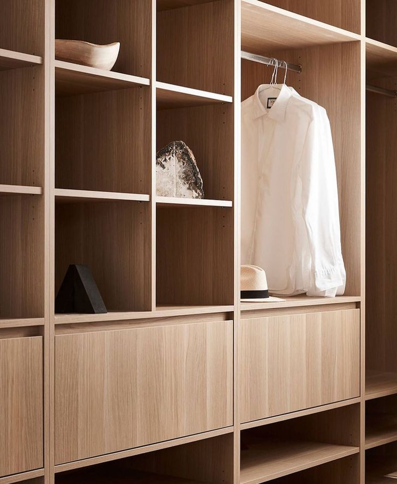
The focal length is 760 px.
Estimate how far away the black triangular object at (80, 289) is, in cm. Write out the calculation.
Edges: (54, 307), (106, 308)
True span ≈ 15.6 cm
Span in the image = √((106 - 54)² + (308 - 307)²) = 52 px
Distance from the camera = focal length × true span / span in the image = 760 × 15.6 / 52 = 228.0 cm
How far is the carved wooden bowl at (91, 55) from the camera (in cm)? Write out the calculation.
Edges: (54, 53), (118, 56)
True span ≈ 19.0 cm
Span in the image = √((118 - 54)² + (56 - 53)²) = 64 px
Distance from the camera = focal length × true span / span in the image = 760 × 19.0 / 64 = 225.6 cm
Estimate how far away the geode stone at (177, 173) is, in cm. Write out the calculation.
Edges: (179, 140), (179, 198)
True span ≈ 20.0 cm
Span in the image = 198 - 140 = 58 px
Distance from the camera = focal length × true span / span in the image = 760 × 20.0 / 58 = 262.1 cm
